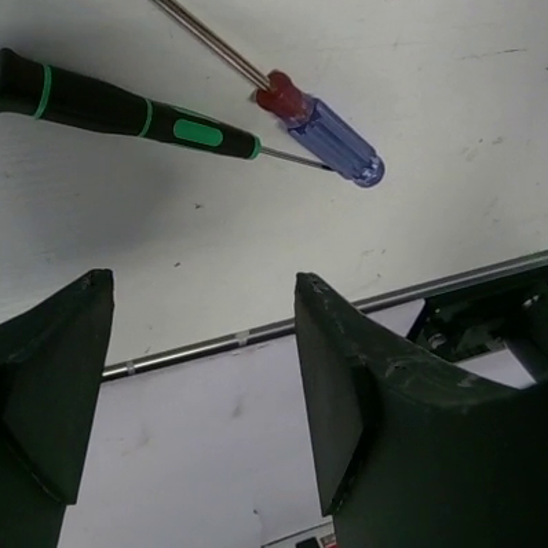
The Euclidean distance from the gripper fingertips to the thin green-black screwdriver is 7.6 centimetres.
